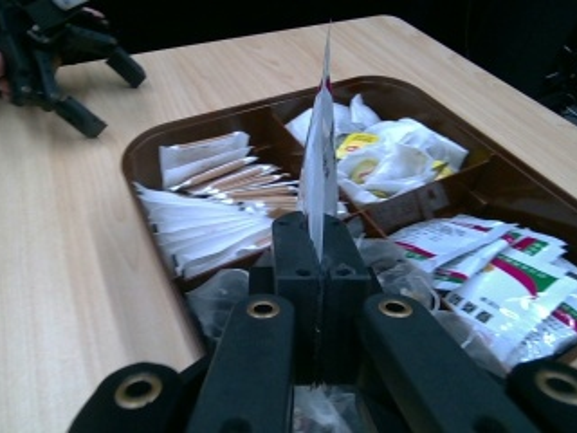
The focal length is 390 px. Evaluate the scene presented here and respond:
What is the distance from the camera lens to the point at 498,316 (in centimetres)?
21.8

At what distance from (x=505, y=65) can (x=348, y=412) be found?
161.5 centimetres

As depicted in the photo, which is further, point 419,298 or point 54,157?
point 54,157

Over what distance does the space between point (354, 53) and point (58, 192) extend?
0.396 m

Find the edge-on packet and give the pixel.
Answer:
[318,143]

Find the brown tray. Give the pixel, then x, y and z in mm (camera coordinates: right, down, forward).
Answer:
(163,136), at (-91, -58, 279)

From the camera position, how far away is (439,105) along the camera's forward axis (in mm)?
328

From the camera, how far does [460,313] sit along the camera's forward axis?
22.6 cm

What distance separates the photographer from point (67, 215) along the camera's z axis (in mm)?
297

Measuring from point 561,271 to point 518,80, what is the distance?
1.494m

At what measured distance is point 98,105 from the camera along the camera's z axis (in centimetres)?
39.8

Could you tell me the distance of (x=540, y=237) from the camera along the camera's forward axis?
0.266 meters

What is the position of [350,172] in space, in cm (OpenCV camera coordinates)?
(4.5, -3.2, 28.6)

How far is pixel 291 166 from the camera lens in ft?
1.008

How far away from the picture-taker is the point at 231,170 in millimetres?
292

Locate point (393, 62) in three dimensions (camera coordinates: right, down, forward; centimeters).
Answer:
(13.6, -19.9, 51.0)

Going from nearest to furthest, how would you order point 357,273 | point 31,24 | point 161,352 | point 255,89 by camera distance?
point 357,273, point 161,352, point 31,24, point 255,89

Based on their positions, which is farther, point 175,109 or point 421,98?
point 175,109

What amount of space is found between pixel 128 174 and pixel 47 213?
0.324 ft
